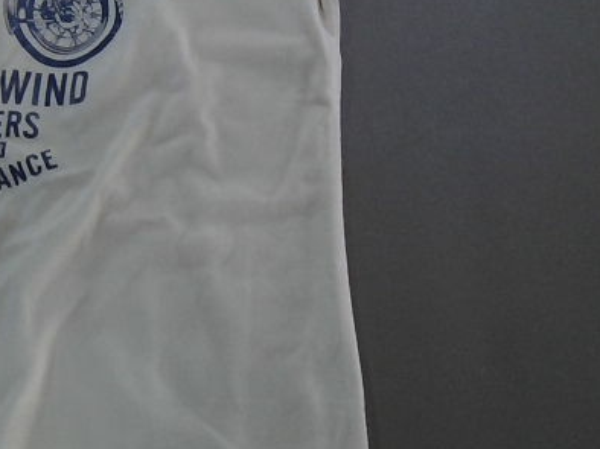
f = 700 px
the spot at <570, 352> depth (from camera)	27.2cm
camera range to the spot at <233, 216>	28.7cm
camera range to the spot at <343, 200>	29.0cm
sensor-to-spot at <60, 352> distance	26.9cm
